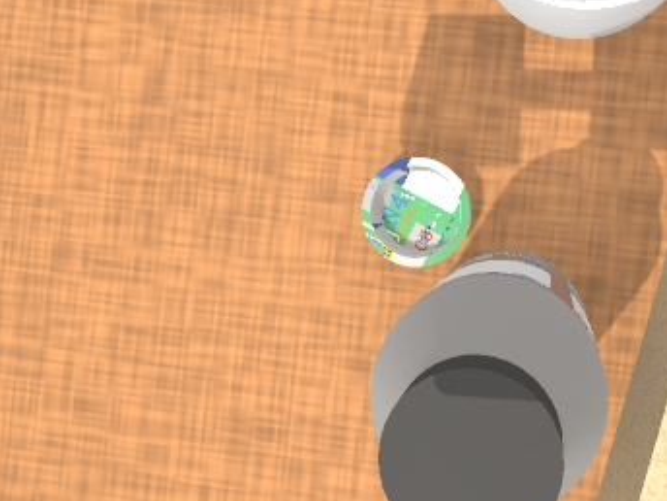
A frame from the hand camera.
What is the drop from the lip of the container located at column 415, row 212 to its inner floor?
12 millimetres
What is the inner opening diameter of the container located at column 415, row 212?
28 millimetres
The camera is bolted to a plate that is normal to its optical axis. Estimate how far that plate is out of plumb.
77 degrees
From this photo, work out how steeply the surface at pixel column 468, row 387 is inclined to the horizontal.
0 degrees
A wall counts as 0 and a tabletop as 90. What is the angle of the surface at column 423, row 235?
90 degrees
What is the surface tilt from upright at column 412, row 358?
22 degrees
